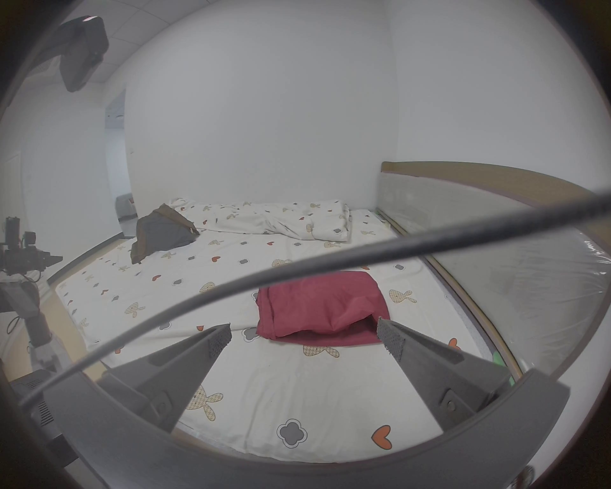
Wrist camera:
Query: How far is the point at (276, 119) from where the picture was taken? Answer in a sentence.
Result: From the lens, the point at (276, 119) is about 112.7 centimetres away.
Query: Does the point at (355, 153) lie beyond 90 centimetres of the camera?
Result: yes
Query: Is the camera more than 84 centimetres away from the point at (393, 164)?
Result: yes
